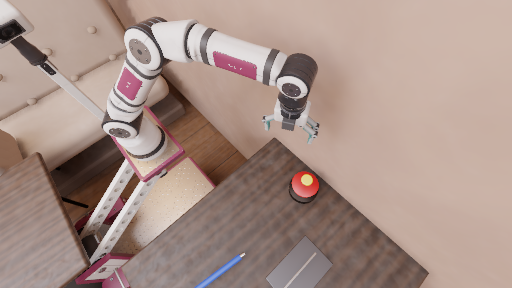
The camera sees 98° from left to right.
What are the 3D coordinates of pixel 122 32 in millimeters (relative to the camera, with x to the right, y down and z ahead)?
(-1059, -885, 1758)

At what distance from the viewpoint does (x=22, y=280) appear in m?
0.919

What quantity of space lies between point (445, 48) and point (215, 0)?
2.206 feet

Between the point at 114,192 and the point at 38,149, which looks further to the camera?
the point at 38,149

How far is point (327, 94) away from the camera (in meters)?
0.613

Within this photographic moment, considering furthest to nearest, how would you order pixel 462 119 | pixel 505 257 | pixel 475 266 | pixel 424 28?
pixel 475 266 → pixel 505 257 → pixel 462 119 → pixel 424 28

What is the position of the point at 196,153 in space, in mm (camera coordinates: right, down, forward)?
(-529, 85, 1972)

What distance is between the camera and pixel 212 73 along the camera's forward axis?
47.73 inches

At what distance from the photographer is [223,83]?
1180 mm

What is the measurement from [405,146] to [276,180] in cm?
56.5

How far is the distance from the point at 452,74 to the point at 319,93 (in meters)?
0.311

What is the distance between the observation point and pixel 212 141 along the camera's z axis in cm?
202.1

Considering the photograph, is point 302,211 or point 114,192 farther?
point 114,192

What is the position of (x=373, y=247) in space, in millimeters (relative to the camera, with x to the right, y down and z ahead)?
(449, 396, 847)

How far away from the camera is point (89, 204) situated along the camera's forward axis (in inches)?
71.10

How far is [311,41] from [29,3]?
1.754 m

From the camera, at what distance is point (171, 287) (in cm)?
82.4

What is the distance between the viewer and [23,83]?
1520 millimetres

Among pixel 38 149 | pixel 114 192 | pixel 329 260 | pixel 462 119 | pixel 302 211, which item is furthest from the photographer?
pixel 38 149

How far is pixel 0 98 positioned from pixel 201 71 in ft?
4.597

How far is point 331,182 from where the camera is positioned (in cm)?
94.2

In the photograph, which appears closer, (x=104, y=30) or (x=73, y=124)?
(x=73, y=124)

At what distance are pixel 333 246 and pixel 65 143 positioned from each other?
176.7cm
